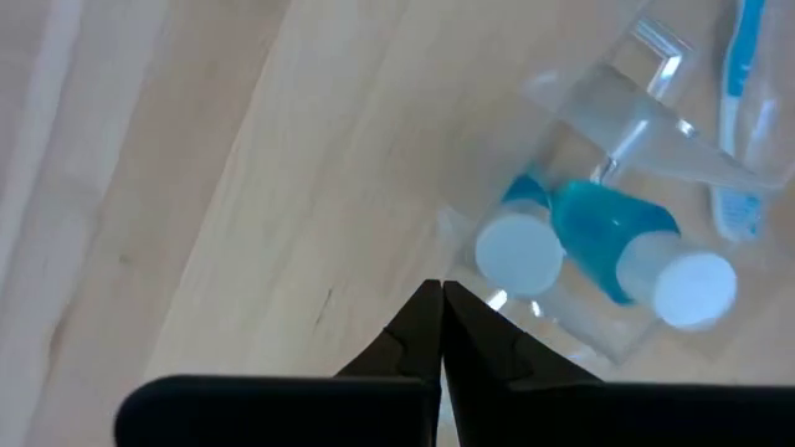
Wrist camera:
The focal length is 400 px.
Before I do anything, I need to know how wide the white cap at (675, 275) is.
roughly 0.8 in
